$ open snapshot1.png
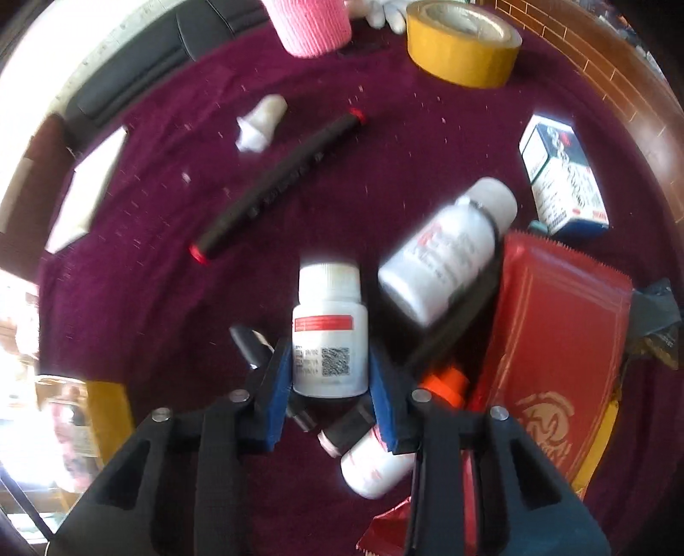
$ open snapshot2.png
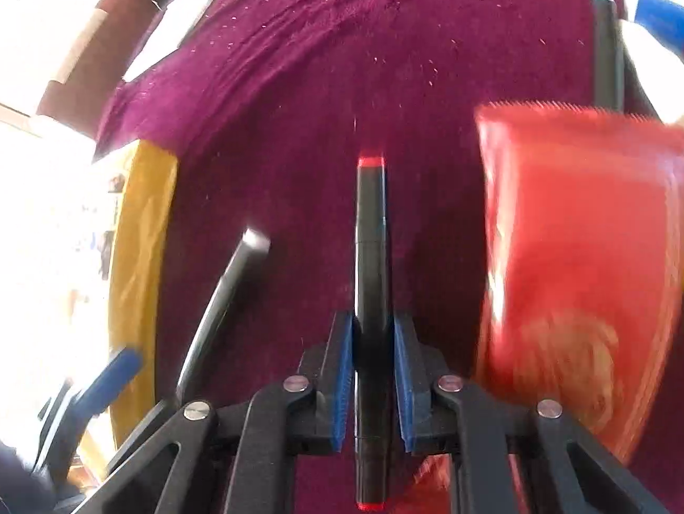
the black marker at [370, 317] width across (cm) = 1.2
